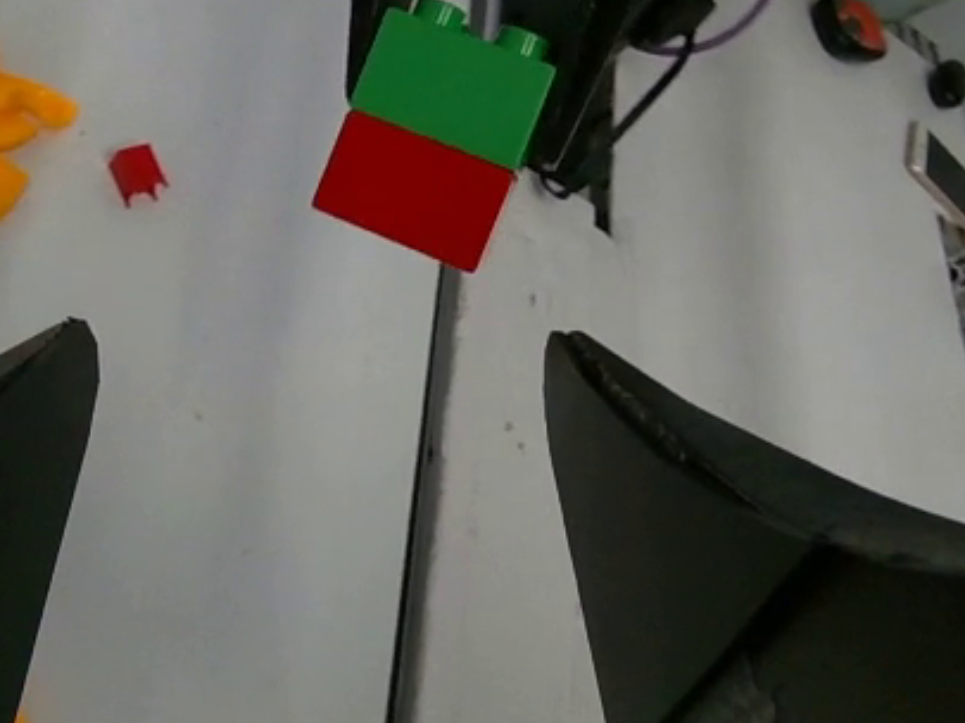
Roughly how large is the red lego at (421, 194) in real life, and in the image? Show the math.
Actual size ≈ 3.0 cm
Endpoints: (331, 159), (493, 222)
Size in the image = √((493 − 331)² + (222 − 159)²) = 174 px
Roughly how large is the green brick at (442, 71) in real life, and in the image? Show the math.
Actual size ≈ 3.1 cm
Endpoints: (374, 46), (541, 108)
Size in the image = √((541 − 374)² + (108 − 46)²) = 178 px
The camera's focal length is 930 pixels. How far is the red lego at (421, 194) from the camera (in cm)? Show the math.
Depth = focal length × actual size ÷ size in the image = 930 × 3.0 ÷ 174 = 16.0 cm
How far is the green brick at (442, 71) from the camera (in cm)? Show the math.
Depth = focal length × actual size ÷ size in the image = 930 × 3.1 ÷ 178 = 16.2 cm
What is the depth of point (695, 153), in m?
0.68
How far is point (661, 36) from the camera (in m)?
0.51
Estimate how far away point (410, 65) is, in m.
0.16
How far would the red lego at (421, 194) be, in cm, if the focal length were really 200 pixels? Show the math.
Depth = focal length × actual size ÷ size in the image = 200 × 3.0 ÷ 174 = 3.4 cm
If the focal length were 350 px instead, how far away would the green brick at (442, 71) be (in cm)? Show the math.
Depth = focal length × actual size ÷ size in the image = 350 × 3.1 ÷ 178 = 6.1 cm
